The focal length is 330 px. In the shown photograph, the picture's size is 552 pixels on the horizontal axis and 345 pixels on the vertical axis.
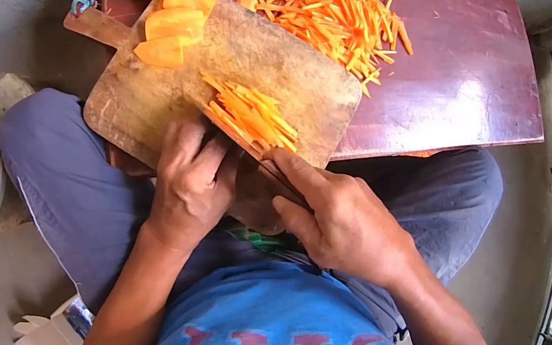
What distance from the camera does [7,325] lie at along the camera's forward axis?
73.5cm

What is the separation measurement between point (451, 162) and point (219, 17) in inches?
16.51

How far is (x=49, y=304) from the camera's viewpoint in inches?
30.43

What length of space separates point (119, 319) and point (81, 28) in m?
0.367

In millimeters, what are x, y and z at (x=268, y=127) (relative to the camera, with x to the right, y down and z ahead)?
(-8, -52, 380)

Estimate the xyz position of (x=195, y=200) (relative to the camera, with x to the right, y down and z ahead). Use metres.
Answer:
(-0.077, 0.027, 0.308)

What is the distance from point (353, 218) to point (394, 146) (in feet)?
0.797

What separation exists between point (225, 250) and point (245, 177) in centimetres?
12.1

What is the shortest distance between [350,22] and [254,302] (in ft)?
1.190

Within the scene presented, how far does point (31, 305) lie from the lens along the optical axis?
2.487ft

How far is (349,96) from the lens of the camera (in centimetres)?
41.3

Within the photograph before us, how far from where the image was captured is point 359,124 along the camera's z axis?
1.485ft

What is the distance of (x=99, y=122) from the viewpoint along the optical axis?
0.348 m

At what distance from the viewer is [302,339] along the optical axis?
26.7 cm

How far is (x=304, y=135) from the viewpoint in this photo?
403mm

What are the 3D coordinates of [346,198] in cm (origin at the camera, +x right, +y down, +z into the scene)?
(6.0, 2.1, 27.1)

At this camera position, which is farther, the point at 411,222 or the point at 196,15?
the point at 411,222

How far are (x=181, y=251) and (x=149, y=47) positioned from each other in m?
0.242

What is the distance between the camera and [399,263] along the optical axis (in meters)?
0.276
